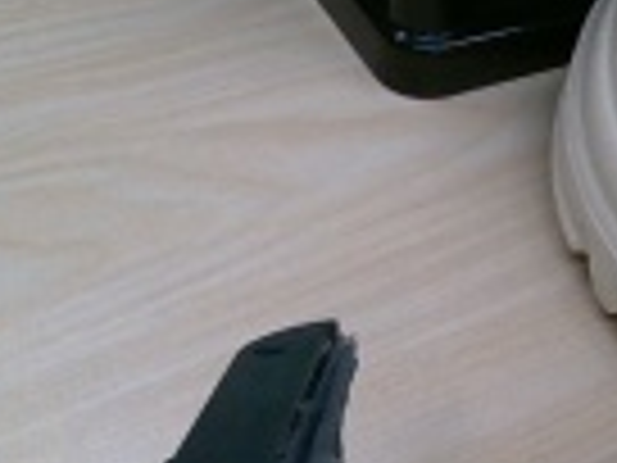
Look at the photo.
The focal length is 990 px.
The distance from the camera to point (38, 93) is 23.3 cm.
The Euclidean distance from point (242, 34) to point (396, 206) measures 6.7 cm.
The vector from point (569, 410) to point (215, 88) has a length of 11.2 cm.
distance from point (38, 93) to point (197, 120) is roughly 3.5 cm
